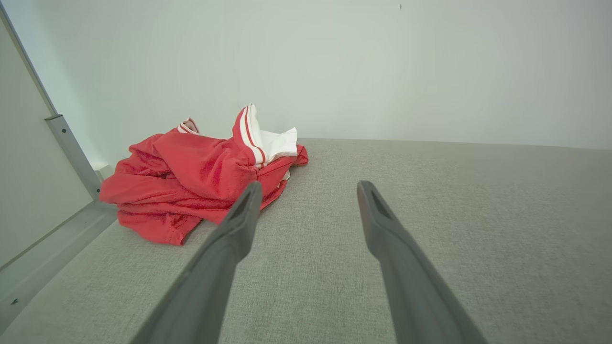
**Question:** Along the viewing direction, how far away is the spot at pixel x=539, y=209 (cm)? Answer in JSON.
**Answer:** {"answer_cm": 25.9}

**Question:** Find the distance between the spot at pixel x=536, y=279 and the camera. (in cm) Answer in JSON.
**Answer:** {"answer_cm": 19.3}

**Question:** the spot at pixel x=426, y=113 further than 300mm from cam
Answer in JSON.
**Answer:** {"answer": true}

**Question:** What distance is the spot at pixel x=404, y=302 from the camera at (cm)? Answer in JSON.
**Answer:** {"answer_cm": 6.0}

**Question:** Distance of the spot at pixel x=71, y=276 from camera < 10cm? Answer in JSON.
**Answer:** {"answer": false}

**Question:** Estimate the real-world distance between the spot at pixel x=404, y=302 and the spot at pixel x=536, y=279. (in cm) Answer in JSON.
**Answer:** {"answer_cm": 22.7}

